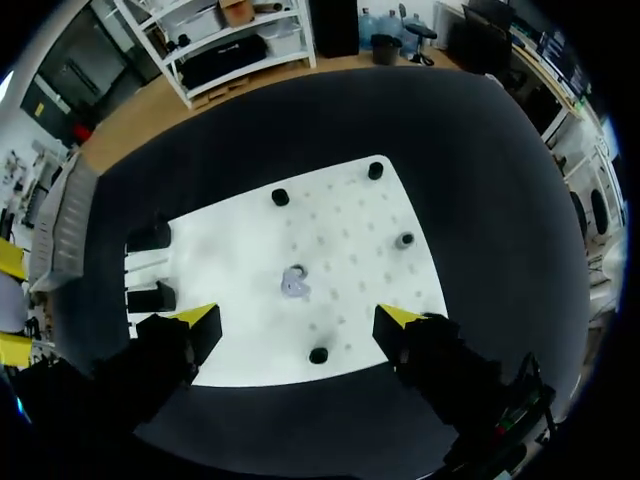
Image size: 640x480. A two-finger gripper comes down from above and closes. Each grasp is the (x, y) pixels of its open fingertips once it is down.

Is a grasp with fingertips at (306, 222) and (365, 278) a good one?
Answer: No

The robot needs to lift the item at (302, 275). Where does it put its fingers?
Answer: [[274, 292], [323, 270]]

